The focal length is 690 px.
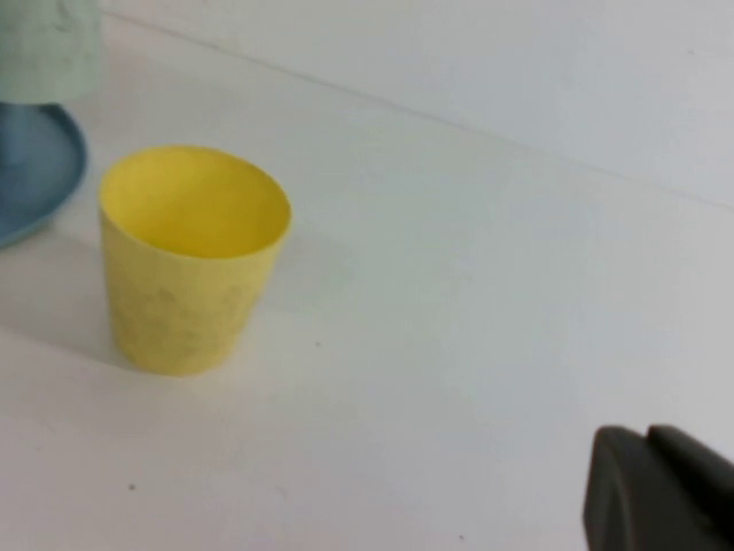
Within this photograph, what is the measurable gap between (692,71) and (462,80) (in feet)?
0.613

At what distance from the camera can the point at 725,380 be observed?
1.467 ft

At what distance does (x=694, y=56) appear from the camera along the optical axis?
22.44 inches

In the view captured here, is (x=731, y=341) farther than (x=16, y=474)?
Yes

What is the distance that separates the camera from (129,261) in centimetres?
26.8

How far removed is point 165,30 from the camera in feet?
1.906

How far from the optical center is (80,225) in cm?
38.1

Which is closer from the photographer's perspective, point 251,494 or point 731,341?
point 251,494

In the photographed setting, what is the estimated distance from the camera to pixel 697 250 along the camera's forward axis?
569 millimetres

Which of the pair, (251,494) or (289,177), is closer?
(251,494)

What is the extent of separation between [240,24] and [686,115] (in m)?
0.386

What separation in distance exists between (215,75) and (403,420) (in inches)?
13.41

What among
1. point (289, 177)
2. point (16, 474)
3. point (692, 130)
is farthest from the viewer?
point (692, 130)

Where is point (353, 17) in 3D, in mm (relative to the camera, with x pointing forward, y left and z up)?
(567, 9, 221)

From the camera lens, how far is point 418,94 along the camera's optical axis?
607 millimetres

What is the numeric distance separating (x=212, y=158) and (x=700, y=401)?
0.318 metres

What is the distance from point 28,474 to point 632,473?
24.5 centimetres

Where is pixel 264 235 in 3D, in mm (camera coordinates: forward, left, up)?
(315, 46, 25)

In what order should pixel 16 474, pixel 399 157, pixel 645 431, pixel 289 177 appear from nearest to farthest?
pixel 16 474
pixel 645 431
pixel 289 177
pixel 399 157

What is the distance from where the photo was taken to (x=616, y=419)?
39.0 cm

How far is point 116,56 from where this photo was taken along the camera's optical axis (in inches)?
20.69

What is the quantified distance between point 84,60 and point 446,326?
24.0 cm

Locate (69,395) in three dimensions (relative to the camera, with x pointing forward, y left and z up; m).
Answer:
(0.301, 0.127, -0.045)
